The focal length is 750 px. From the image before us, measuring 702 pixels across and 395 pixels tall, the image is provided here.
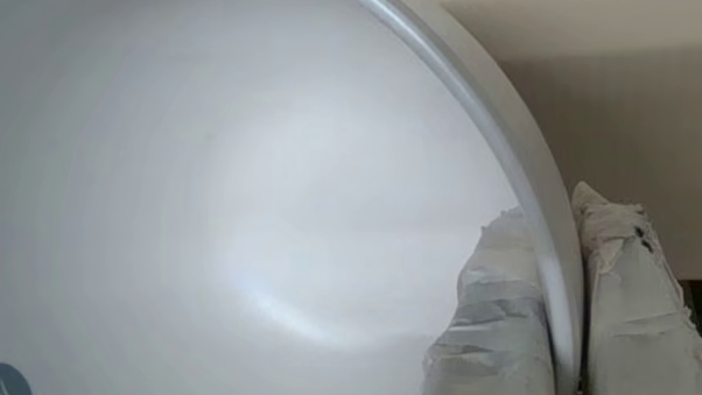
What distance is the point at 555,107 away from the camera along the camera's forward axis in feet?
0.546

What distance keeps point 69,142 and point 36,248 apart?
2.1cm

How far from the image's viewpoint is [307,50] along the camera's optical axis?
0.146 metres

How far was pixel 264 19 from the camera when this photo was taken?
0.466ft

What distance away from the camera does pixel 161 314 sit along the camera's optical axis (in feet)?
0.531

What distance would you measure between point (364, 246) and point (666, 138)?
0.070 metres

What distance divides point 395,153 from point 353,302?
0.115 feet

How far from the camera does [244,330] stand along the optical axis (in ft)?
0.545

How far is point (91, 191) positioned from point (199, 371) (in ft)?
0.136

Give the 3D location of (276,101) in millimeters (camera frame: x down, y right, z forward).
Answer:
(-18, -13, 154)

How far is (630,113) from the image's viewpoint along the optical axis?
6.27 inches

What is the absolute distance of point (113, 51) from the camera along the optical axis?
143 mm

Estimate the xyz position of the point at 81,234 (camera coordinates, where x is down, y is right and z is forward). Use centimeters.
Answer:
(0.8, -5.0, 15.6)

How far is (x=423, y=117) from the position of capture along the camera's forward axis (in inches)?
5.80

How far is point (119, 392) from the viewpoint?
6.15 inches

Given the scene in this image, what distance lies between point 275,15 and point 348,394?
77mm

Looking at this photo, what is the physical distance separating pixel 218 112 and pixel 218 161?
0.035 ft

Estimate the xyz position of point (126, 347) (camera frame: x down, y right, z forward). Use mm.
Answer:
(30, -44, 159)
